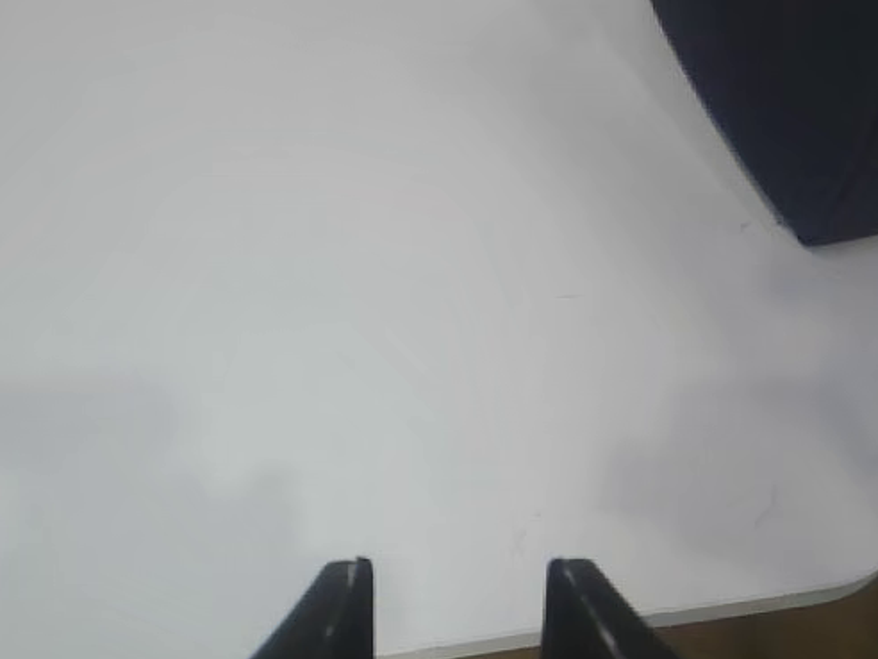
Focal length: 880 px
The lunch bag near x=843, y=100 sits 26.0 cm from the gripper's fingertips.
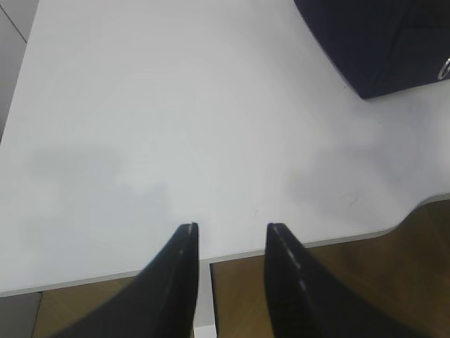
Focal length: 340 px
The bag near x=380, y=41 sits 25.9 cm from the gripper's fingertips.
